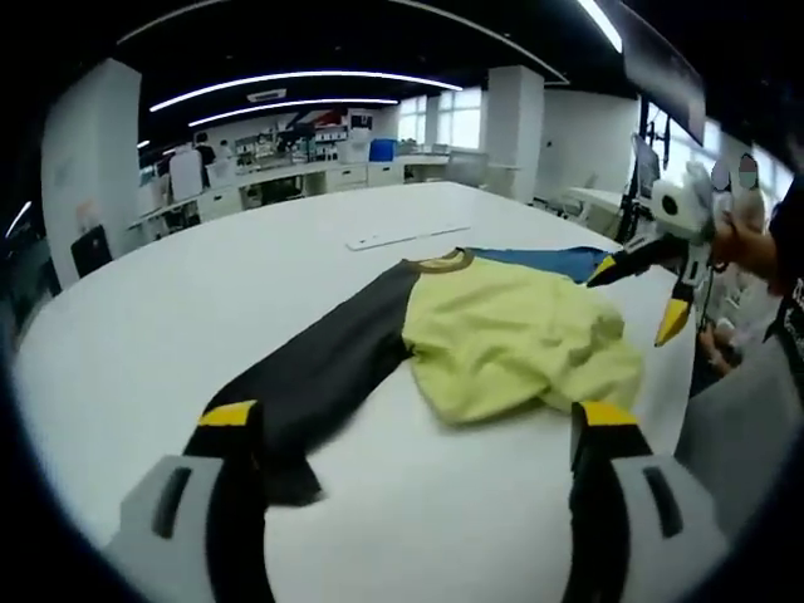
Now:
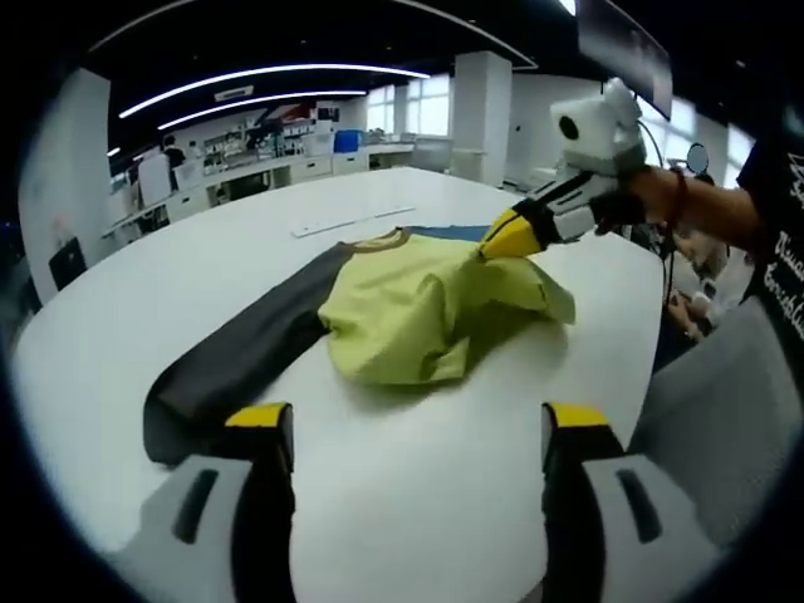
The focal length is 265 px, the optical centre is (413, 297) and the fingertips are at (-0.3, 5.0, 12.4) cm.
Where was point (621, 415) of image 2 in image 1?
[662, 434]
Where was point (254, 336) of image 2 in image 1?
[329, 356]
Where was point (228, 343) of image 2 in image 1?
[299, 362]
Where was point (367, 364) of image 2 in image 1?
[465, 396]
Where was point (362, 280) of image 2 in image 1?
[437, 303]
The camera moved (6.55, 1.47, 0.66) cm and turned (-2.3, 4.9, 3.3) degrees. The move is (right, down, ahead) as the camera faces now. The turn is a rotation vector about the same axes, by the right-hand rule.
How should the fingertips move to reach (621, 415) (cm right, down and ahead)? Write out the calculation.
In image 1: (662, 434)
Lens distortion: too large to triangulate
Depth ≈ 16.4 cm
Right of the camera ≈ 18.6 cm
Down from the camera ≈ 10.5 cm
From the fingertips = (right, down, depth) - fingertips = (18.6, 10.5, 16.4) - (-0.3, 5.0, 12.4) = (18.9, 5.5, 4.0) cm
Between the fingers? no
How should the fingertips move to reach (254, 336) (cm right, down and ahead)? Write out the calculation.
In image 1: (329, 356)
Lens distortion: too large to triangulate
Depth ≈ 24.2 cm
Right of the camera ≈ -16.8 cm
Down from the camera ≈ 4.1 cm
From the fingertips = (right, down, depth) - fingertips = (-16.8, 4.1, 24.2) - (-0.3, 5.0, 12.4) = (-16.5, -0.9, 11.8) cm
Between the fingers? no
